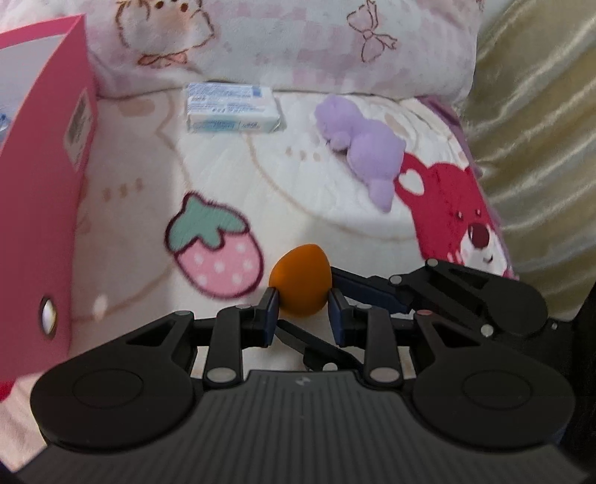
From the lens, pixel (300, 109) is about 0.264 m away.
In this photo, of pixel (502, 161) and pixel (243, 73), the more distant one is pixel (502, 161).
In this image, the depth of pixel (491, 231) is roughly 0.311 m.
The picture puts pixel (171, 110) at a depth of 0.208 m.
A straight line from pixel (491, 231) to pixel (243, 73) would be 0.355 m long.
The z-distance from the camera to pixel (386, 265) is 0.234 m.
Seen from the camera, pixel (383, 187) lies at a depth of 0.244 m.
